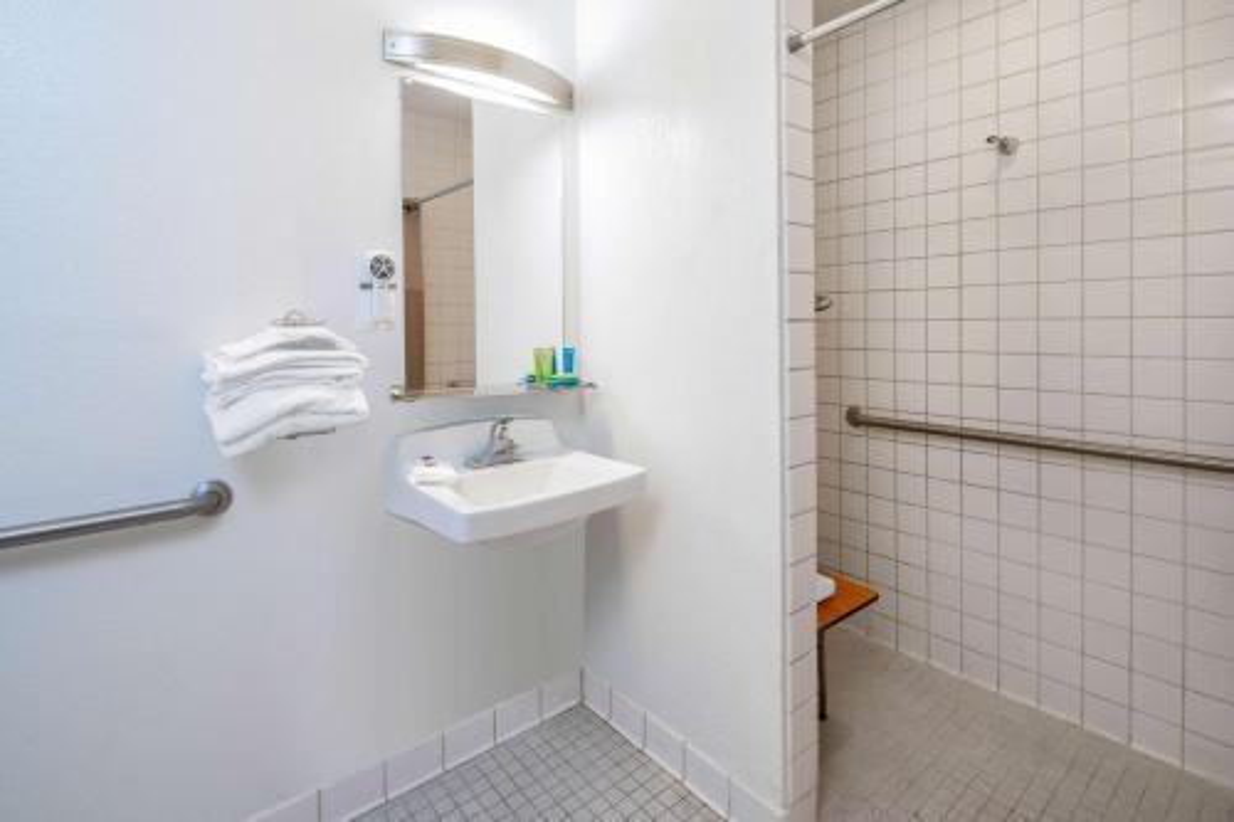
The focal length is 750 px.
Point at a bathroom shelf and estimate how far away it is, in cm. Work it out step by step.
Pixel: (487, 391)
Opposite edges: (391, 396), (598, 386)
Span in pixels = sqrt((598 - 391)**2 + (396 - 386)**2) = 207 px
Actual span ~ 56.8 cm
Depth = focal length * actual span / span in pixels = 750 * 56.8 / 207 = 205.8 cm
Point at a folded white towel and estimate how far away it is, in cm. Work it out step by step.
Pixel: (282, 386)
Opposite edges: (206, 403), (366, 366)
Span in pixels = sqrt((366 - 206)**2 + (403 - 366)**2) = 164 px
Actual span ~ 37.0 cm
Depth = focal length * actual span / span in pixels = 750 * 37.0 / 164 = 169.2 cm
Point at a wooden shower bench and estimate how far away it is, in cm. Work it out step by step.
Pixel: (835, 615)
Opposite edges: (820, 717), (852, 581)
Span in pixels = sqrt((852 - 820)**2 + (717 - 581)**2) = 140 px
Actual span ~ 46.2 cm
Depth = focal length * actual span / span in pixels = 750 * 46.2 / 140 = 247.5 cm
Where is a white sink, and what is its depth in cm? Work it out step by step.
Pixel: (504, 487)
Opposite edges: (386, 482), (642, 485)
Span in pixels = sqrt((642 - 386)**2 + (485 - 482)**2) = 256 px
Actual span ~ 68.8 cm
Depth = focal length * actual span / span in pixels = 750 * 68.8 / 256 = 201.6 cm
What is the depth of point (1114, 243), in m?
2.250
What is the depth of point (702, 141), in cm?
202.0
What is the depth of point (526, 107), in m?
2.287
